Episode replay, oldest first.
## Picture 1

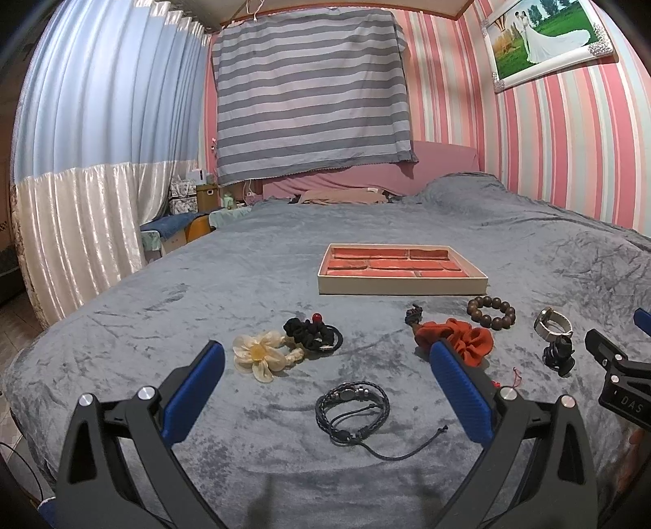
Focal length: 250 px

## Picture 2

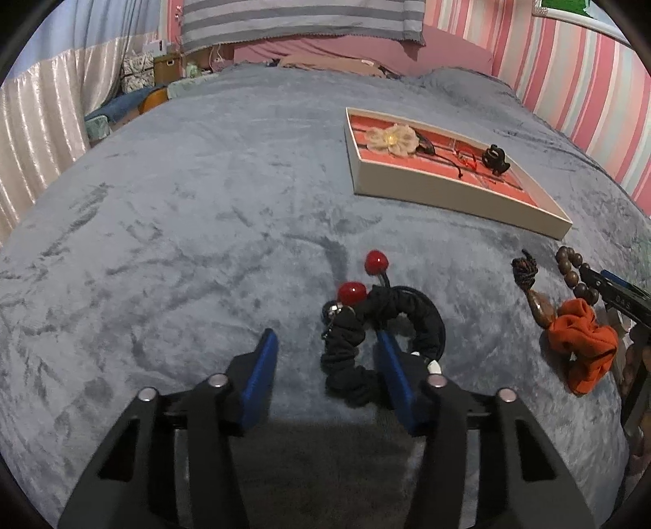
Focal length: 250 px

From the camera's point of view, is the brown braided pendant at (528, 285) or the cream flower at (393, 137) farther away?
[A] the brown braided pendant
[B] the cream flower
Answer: B
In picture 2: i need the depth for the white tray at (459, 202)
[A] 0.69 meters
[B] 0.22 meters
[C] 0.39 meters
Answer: B
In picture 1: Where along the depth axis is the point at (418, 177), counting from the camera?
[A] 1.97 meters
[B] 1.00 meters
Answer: A
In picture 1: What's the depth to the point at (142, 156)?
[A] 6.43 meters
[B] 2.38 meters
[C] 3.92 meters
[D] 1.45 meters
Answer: D
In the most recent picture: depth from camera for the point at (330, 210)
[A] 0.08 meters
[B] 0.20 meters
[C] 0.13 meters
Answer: B
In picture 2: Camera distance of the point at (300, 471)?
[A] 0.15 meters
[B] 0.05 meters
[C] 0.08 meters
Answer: C
